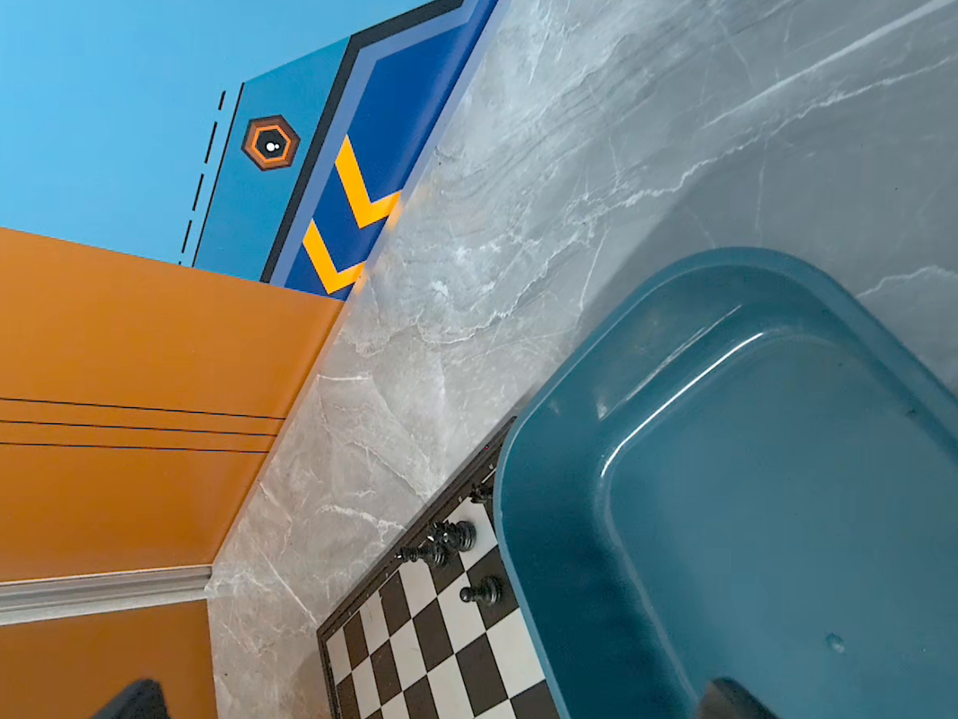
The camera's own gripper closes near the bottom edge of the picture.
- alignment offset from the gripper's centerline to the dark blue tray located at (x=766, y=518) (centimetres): 13.9 to the right; 5.3 down
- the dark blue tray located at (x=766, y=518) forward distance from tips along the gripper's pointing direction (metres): 0.113
